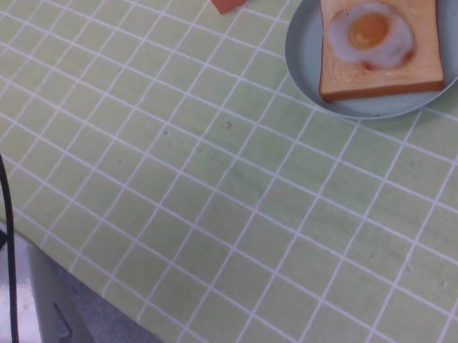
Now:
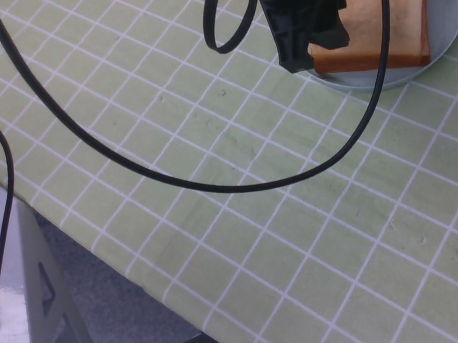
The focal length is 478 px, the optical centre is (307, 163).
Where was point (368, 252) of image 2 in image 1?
[385, 297]
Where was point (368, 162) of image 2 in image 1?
[382, 198]
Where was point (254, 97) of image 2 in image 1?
[260, 130]
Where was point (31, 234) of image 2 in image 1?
[43, 276]
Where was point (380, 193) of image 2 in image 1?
[395, 232]
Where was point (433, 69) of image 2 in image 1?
[449, 94]
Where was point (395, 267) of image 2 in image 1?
[415, 314]
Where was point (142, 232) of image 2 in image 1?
[152, 277]
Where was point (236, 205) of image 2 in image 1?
[246, 246]
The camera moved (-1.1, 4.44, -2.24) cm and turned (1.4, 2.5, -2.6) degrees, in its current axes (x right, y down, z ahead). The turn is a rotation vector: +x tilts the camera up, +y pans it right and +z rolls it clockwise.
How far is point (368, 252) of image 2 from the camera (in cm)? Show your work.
Same point in image 1: (385, 297)
Lens distortion: small
With the camera's turn undone = (385, 297) rotated by (-1.4, -2.5, 2.6) degrees = (358, 312)
Parallax in y = 312 - 252 = 60 px
Pixels from centre = 312 - 163 = 149 px
Depth = (focal length * move down - pixels from centre * move ahead) / parallax = (478 * 4.44 - 149 * (-2.24)) / 60 = (2122.32 - (-333.76)) / 60 = 2456.08 / 60 = 40.9 cm
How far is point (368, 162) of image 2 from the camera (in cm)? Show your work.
Same point in image 1: (382, 198)
Lens distortion: small
With the camera's turn undone = (382, 198) rotated by (-1.4, -2.5, 2.6) degrees = (359, 212)
Parallax in y = 212 - 162 = 50 px
Pixels from centre = 212 - 163 = 49 px
Depth = (focal length * move down - pixels from centre * move ahead) / parallax = (478 * 4.44 - 49 * (-2.24)) / 50 = (2122.32 - (-109.76)) / 50 = 2232.08 / 50 = 44.6 cm
